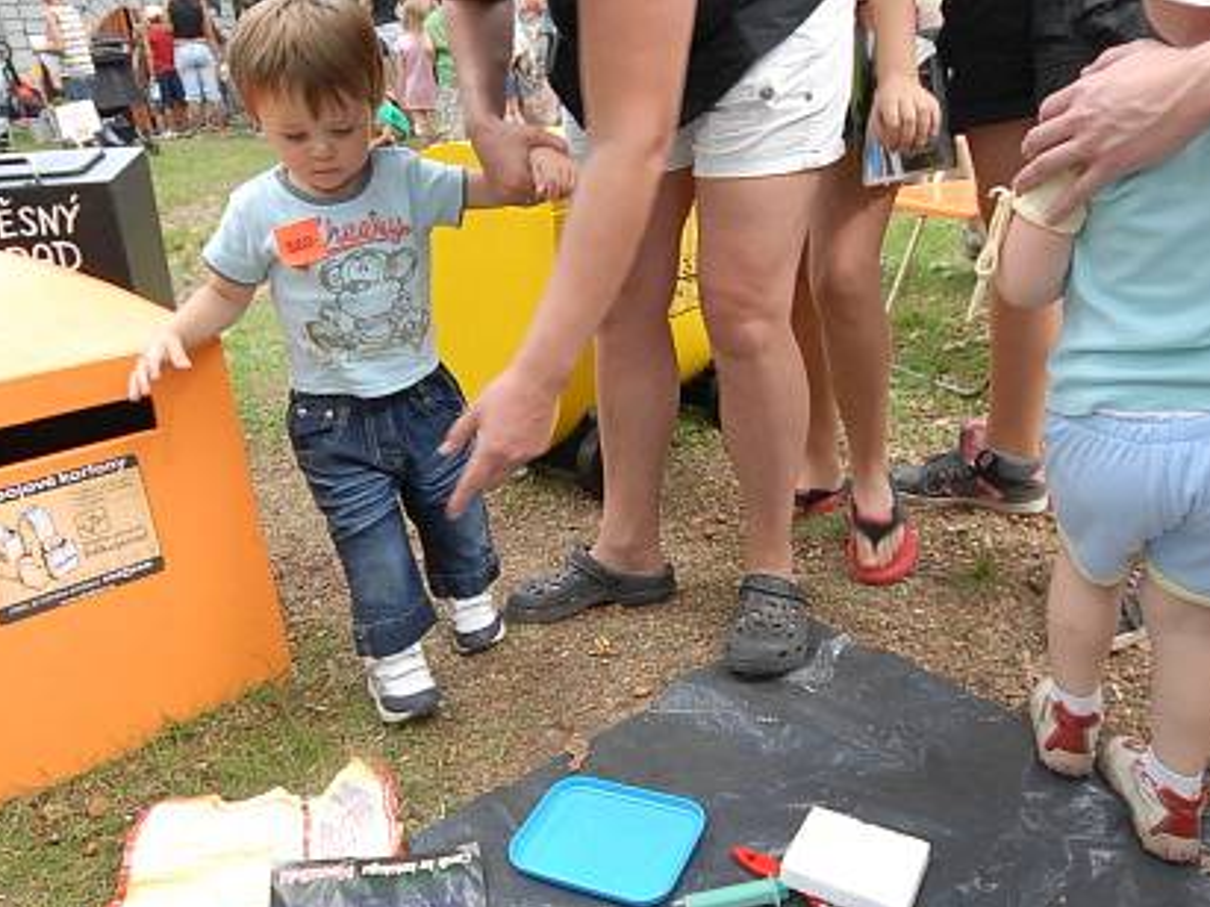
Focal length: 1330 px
[request] Where along the depth axis is the yellow container at (513, 290), counting from the camera?
A: 1.08 m
B: 2.17 m
C: 4.39 m
[reply] B
[request] Looking at this photo, what's the depth of the sandal at (587, 590)?
A: 1.04 m
B: 1.88 m
C: 3.40 m
D: 6.16 m
[reply] B
[request] From the camera, how far is the blue plastic tray?
A: 0.77 m
B: 1.42 m
[reply] B
